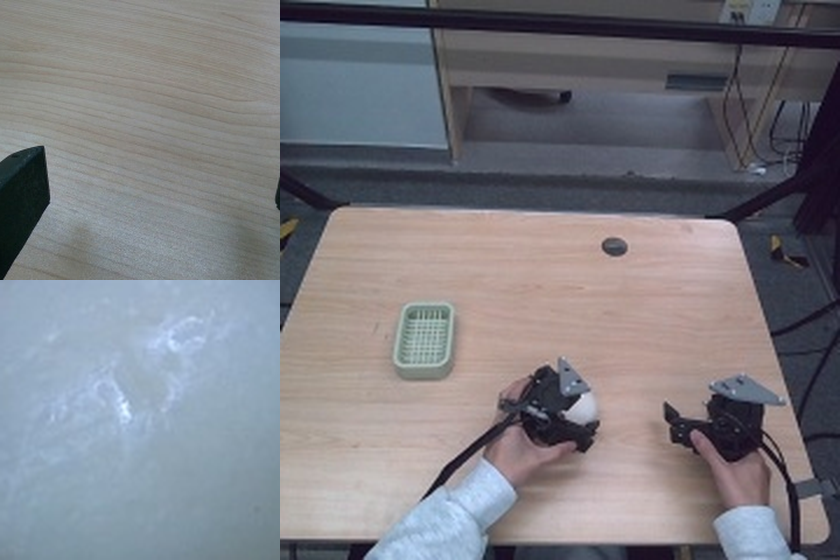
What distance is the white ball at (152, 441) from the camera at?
6.9 centimeters
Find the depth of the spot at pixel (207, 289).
7.5 centimeters
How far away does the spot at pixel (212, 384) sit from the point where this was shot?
7.1 centimeters
